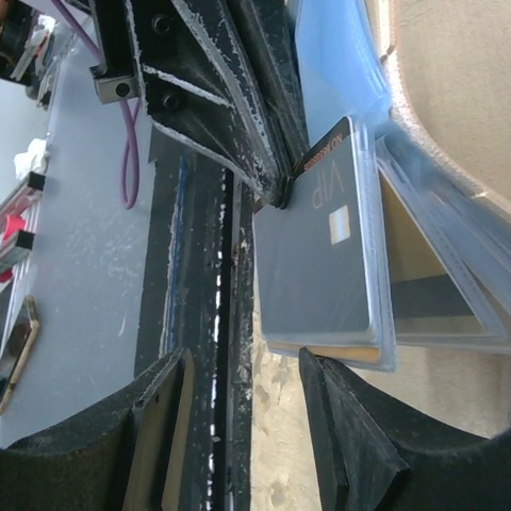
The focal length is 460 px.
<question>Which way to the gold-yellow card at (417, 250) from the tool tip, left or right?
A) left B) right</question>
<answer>B</answer>
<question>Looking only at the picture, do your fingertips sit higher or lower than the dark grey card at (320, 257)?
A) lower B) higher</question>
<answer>A</answer>
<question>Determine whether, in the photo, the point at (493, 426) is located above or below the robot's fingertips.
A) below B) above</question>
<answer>A</answer>
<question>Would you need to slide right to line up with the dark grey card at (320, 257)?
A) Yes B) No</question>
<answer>A</answer>
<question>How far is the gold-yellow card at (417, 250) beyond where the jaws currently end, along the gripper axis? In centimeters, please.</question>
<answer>0.5 centimeters</answer>
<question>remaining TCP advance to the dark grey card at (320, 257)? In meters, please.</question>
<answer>0.016 meters</answer>
